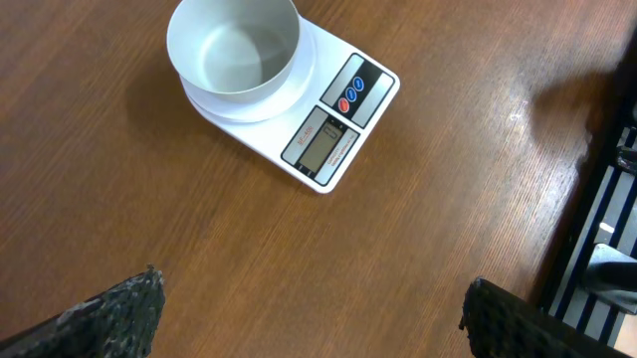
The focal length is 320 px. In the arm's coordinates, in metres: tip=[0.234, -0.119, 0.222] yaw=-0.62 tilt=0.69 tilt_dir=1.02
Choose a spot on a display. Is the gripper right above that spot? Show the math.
Display: at (328, 137)
Where the gripper would land: (330, 267)
Offset right in the image ≈ -0.002 m
Offset up in the image ≈ 0.130 m
Image right, in the arm's axes = (cos(yaw), sin(yaw)) = (cos(-0.62), sin(-0.62)) = (0.814, -0.581)
Image up, in the arm's axes = (-sin(yaw), cos(yaw)) = (0.581, 0.814)
Move = offset right * image right + offset up * image up = -0.002 * (0.814, -0.581) + 0.130 * (0.581, 0.814) = (0.074, 0.107) m
Target = tip + move = (0.234, -0.119) + (0.074, 0.107) = (0.308, -0.012) m
Length of the move = sqrt(0.074^2 + 0.107^2) = 0.130 m
Lined up (within 0.02 m)? 0.130 >= 0.02, so no
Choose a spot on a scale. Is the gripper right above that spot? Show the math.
Scale: at (306, 127)
Where the gripper would land: (330, 267)
Offset right in the image ≈ -0.026 m
Offset up in the image ≈ 0.139 m
Image right, in the arm's axes = (cos(yaw), sin(yaw)) = (cos(-0.62), sin(-0.62)) = (0.814, -0.581)
Image up, in the arm's axes = (-sin(yaw), cos(yaw)) = (0.581, 0.814)
Move = offset right * image right + offset up * image up = -0.026 * (0.814, -0.581) + 0.139 * (0.581, 0.814) = (0.060, 0.128) m
Target = tip + move = (0.234, -0.119) + (0.060, 0.128) = (0.294, 0.009) m
Length of the move = sqrt(0.060^2 + 0.128^2) = 0.141 m
Lined up (within 0.02 m)? 0.141 >= 0.02, so no
